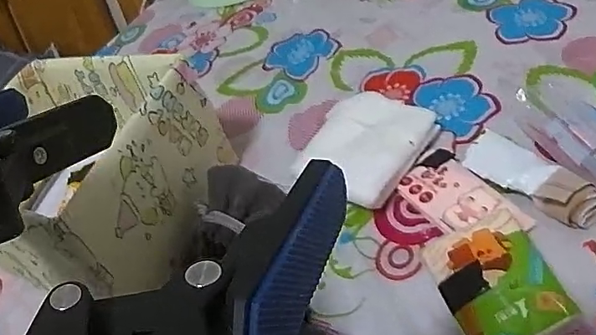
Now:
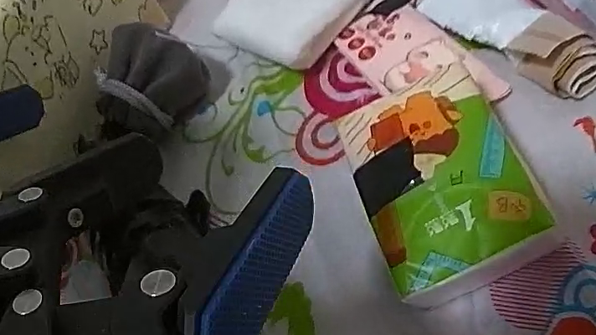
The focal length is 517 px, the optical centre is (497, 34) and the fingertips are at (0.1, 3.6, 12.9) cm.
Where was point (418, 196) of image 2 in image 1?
[488, 297]
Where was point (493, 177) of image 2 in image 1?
[537, 282]
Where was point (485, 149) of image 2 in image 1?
[531, 265]
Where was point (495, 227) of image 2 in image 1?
[542, 315]
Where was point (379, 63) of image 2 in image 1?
[437, 205]
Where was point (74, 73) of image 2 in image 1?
[172, 203]
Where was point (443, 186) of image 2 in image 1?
[505, 290]
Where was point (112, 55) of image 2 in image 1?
[211, 192]
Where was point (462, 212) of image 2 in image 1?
[519, 306]
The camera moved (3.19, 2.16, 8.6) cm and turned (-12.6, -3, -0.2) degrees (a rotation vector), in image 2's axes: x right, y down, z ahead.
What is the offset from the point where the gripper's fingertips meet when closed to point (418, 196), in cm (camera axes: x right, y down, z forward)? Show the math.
Same point in image 1: (488, 297)
Lens distortion: significant, but it mostly cancels in the depth
With the camera's turn undone = (488, 297) rotated by (12.6, 3, 0.2) degrees = (514, 166)
Disparity in x = 514 − 418 = 96 px
Pixels from centre = 514 − 497 = 17 px
Depth = (focal length × move right − pixels from centre × move ahead) ÷ disparity = (517 × 3.19 − 17 × 8.6) ÷ 96 = (1649.23 − 146.2) ÷ 96 = 1503.03 ÷ 96 = 15.7 cm
Right of the camera ≈ -2.5 cm
Down from the camera ≈ 5.1 cm
Offset = (right, down, depth) − fingertips = (-2.5, 5.1, 15.7) − (0.1, 3.6, 12.9) = (-2.6, 1.5, 2.8) cm
Between the fingers? no
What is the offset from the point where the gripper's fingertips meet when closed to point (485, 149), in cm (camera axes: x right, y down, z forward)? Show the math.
Same point in image 1: (531, 265)
Lens distortion: significant, but it mostly cancels in the depth
With the camera's turn undone = (531, 265) rotated by (12.6, 3, 0.2) degrees = (555, 140)
Disparity in x = 555 − 485 = 70 px
Pixels from centre = 555 − 497 = 58 px
Depth = (focal length × move right − pixels from centre × move ahead) ÷ disparity = (517 × 3.19 − 58 × 8.6) ÷ 70 = (1649.23 − 498.8) ÷ 70 = 1150.43 ÷ 70 = 16.4 cm
Right of the camera = (x − centre x) × depth ÷ focal length = (485 − 497) × 16.4 ÷ 517 = -0.4 cm
Down from the camera = (y − centre y) × depth ÷ focal length = (149 − 34) × 16.4 ÷ 517 = 3.6 cm
Offset = (right, down, depth) − fingertips = (-0.4, 3.6, 16.4) − (0.1, 3.6, 12.9) = (-0.5, 0.0, 3.5) cm
Between the fingers? no
